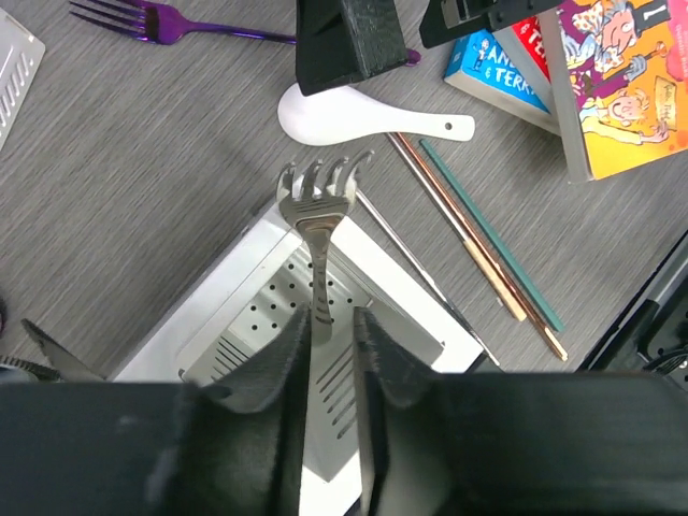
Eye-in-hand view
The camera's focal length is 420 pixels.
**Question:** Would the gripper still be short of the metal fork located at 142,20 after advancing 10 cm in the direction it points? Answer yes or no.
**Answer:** yes

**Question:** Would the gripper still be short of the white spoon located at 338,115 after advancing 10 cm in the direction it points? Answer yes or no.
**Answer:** yes

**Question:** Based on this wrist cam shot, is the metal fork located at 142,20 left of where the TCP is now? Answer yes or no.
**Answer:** yes

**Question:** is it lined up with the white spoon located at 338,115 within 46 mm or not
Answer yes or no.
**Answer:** yes

